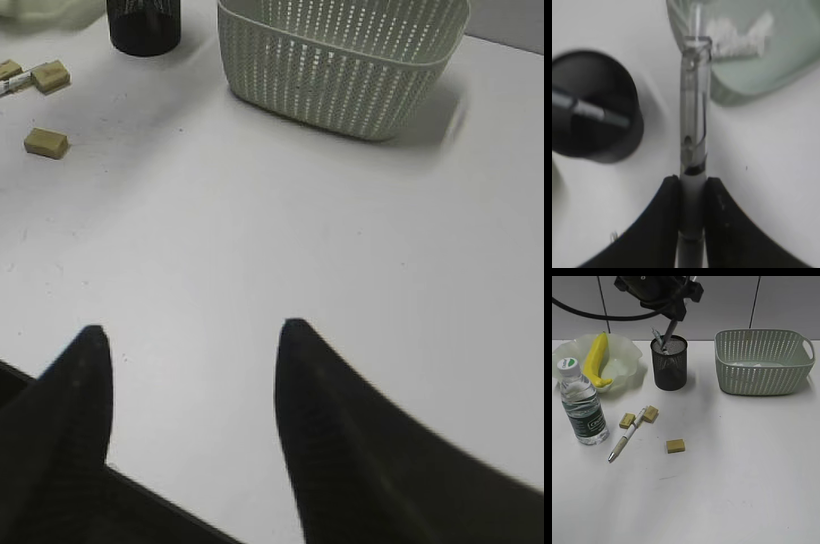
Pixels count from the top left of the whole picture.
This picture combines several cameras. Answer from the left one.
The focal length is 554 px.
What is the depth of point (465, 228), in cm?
44.8
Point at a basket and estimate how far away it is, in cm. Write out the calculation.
Position in the image: (341, 51)
Edges: (225, 71), (443, 71)
Size in pixels = 443 - 225 = 218 px
Real size: about 19.1 cm
Distance = focal length * real size / size in pixels = 554 * 19.1 / 218 = 48.5 cm
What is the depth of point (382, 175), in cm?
48.5
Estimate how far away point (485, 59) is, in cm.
59.5
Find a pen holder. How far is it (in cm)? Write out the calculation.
Position in the image: (144, 23)
Edges: (109, 28), (180, 28)
Size in pixels = 180 - 109 = 71 px
Real size: about 7.6 cm
Distance = focal length * real size / size in pixels = 554 * 7.6 / 71 = 59.3 cm
